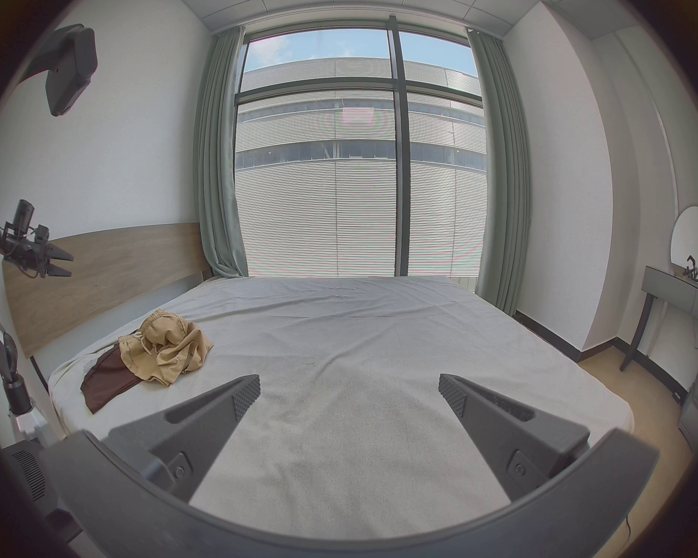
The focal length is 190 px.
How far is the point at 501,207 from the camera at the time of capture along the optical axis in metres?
1.233

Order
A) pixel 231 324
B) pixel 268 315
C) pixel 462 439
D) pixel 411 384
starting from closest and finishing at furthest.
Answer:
pixel 462 439 → pixel 411 384 → pixel 231 324 → pixel 268 315

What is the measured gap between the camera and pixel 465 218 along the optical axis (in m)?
1.401

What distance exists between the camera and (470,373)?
43.8cm

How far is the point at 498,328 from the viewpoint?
0.657m

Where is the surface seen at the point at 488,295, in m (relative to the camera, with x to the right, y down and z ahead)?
(1.188, 0.141, 1.413)

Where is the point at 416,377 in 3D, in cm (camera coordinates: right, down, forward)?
(17.5, 25.6, 45.2)

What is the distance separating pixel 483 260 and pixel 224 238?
2111 millimetres

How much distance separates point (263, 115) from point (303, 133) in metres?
0.420

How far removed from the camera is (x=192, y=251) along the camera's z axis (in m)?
1.215

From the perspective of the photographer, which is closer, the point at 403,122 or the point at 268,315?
the point at 268,315

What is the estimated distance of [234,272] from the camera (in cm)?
146.1

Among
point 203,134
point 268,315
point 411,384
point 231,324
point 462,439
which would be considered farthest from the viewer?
point 203,134

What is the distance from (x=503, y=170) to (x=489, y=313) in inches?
48.73

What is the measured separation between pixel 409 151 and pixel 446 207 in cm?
52.5

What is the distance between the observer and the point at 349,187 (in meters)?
1.434

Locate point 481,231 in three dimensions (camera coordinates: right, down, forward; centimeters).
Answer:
(113.0, -40.7, 141.6)

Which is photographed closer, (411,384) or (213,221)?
(411,384)

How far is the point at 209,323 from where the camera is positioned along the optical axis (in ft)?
2.374

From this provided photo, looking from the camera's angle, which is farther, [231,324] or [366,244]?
[366,244]

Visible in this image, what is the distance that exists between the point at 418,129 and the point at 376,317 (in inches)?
58.42

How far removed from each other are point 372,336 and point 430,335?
21.1 centimetres

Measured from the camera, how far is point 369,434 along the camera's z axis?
309mm
